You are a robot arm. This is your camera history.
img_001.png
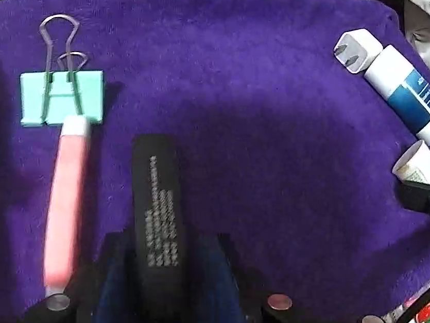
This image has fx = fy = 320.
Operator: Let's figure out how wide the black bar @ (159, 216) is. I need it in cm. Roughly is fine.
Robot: About 2 centimeters.
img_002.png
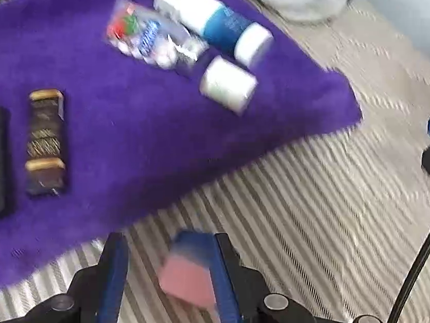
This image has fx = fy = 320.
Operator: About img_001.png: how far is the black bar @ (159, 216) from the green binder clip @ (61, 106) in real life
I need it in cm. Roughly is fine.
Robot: About 7 centimeters.
